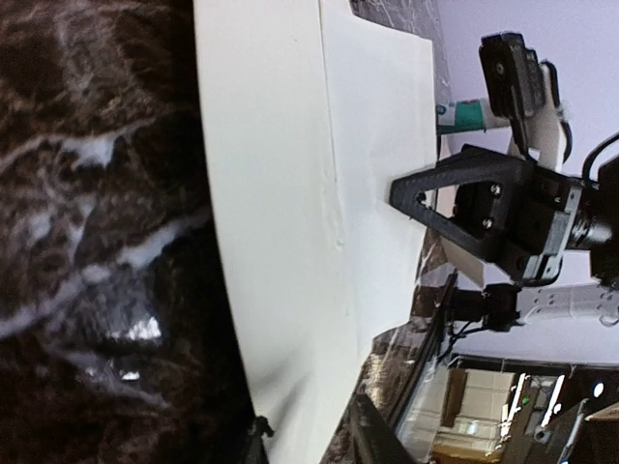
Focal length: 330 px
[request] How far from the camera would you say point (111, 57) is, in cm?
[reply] 5.7 centimeters
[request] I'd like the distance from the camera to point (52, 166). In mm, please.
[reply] 50 millimeters
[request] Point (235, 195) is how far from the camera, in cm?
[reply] 9.1 centimeters
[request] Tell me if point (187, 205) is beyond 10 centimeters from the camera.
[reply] no
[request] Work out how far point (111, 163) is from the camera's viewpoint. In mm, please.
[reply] 61 millimeters
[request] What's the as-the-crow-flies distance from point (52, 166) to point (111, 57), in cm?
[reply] 2.7 centimeters
